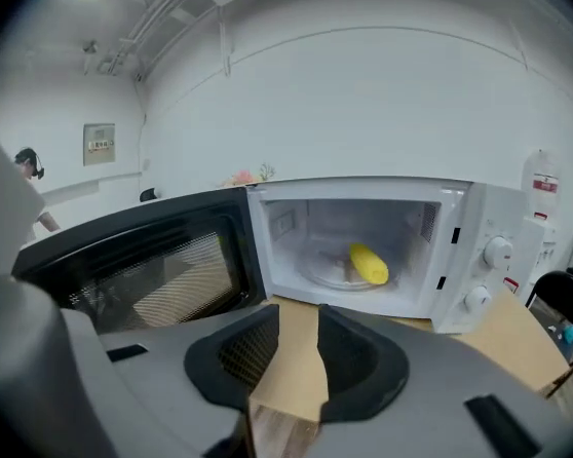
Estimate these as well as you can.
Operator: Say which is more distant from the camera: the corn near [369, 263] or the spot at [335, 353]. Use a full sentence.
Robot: Between the corn near [369, 263] and the spot at [335, 353], the object deeper in the scene is the corn near [369, 263].
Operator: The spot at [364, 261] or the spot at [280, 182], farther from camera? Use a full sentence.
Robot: In this photo, of the spot at [364, 261] and the spot at [280, 182], the more distant one is the spot at [364, 261].
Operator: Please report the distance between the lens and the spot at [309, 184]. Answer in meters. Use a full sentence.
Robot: The distance from the camera to the spot at [309, 184] is 0.215 m.
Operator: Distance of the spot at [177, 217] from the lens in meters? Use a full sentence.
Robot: In this image, the depth of the spot at [177, 217] is roughly 0.172 m.
